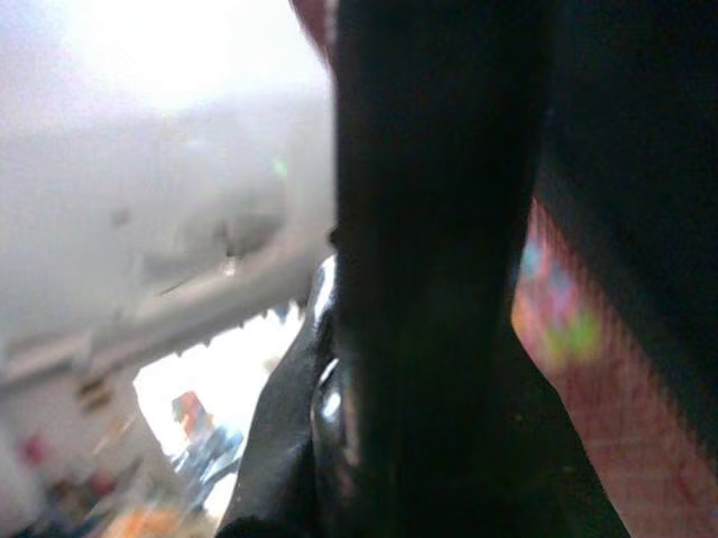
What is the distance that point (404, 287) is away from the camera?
5.4 cm

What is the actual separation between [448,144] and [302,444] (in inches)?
1.62

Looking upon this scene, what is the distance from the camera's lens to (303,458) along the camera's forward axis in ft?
0.190

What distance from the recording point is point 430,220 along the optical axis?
0.172 ft

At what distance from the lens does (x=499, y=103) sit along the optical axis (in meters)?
0.049

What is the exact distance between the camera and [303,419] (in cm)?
6.0

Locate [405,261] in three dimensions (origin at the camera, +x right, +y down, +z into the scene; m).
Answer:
(0.005, 0.000, 0.054)

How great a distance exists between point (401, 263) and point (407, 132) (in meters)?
0.015

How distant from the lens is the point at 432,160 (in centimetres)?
5.0

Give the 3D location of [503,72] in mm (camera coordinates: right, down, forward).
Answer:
(15, -21, 49)

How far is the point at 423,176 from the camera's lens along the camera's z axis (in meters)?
0.051

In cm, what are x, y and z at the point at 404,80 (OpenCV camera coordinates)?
(0.5, -2.0, 4.9)

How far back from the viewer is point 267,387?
2.75 inches

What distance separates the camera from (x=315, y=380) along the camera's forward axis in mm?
64
